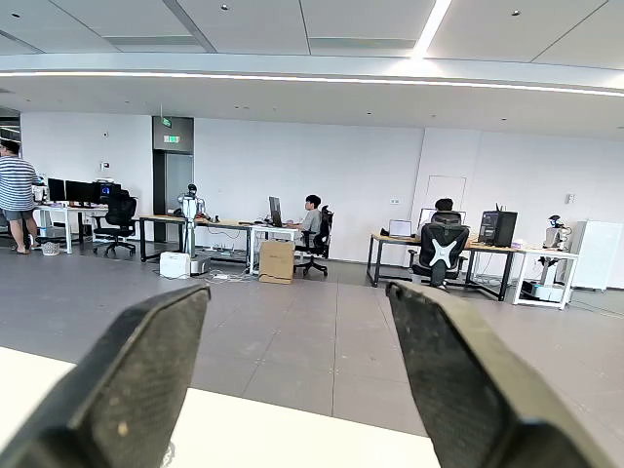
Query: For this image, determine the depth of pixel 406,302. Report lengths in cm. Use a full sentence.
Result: Pixel 406,302 sits 8.4 centimeters from the camera.
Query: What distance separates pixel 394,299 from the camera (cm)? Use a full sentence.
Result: Along the camera's viewing axis, pixel 394,299 is 9.2 centimeters out.
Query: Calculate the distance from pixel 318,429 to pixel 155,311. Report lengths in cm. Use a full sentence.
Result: The direct distance between pixel 318,429 and pixel 155,311 works out to 34.3 centimeters.
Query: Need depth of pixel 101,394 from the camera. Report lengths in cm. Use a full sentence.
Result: Pixel 101,394 sits 5.3 centimeters from the camera.
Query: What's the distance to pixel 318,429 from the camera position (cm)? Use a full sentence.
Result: The camera sees pixel 318,429 at a depth of 35.2 centimeters.
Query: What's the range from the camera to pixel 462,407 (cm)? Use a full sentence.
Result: Looking through the camera, pixel 462,407 is about 6.1 centimeters away.
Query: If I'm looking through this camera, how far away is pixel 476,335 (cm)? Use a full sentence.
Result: In camera coordinates, pixel 476,335 has a depth of 6.2 centimeters.
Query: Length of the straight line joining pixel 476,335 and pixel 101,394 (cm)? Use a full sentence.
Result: The actual distance between pixel 476,335 and pixel 101,394 is close to 7.3 centimeters.
